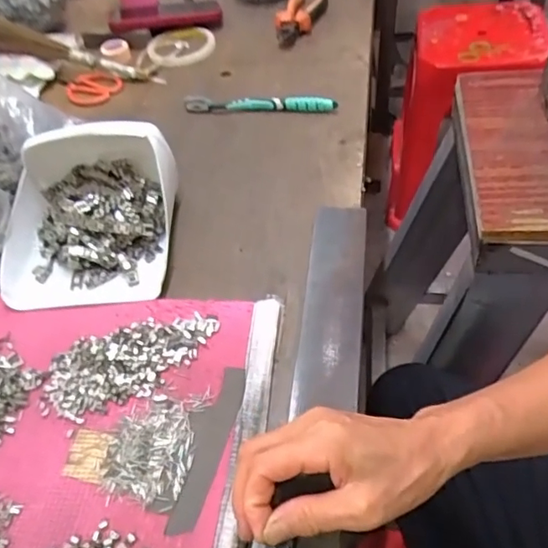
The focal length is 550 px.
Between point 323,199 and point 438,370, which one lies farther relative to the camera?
point 438,370

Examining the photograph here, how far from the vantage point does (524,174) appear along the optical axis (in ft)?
1.96

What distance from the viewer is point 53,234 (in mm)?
526

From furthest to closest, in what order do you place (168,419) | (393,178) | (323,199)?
(393,178), (323,199), (168,419)

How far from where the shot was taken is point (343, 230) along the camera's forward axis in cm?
51.3

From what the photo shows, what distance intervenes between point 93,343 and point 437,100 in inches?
43.25

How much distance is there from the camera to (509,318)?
2.071 feet

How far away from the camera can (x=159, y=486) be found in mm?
372

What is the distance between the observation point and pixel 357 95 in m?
0.67

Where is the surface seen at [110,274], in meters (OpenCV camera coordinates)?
(-0.149, 0.000, 0.501)

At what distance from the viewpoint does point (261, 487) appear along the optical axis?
0.32m

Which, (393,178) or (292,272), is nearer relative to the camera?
(292,272)

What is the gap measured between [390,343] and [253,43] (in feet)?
2.44

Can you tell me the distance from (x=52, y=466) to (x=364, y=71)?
0.58 metres

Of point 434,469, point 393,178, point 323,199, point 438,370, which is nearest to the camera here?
point 434,469

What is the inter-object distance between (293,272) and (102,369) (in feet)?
0.59

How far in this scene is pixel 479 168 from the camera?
1.990 feet

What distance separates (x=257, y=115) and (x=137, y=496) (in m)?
0.46

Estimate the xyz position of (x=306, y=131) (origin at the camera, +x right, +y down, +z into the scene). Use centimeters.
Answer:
(3.7, -16.4, 63.6)

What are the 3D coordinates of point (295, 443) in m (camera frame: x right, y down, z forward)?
(0.012, 0.095, 0.310)

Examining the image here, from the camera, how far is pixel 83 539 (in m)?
0.35

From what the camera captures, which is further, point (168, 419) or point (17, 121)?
point (17, 121)

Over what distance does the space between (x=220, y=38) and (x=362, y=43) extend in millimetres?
205
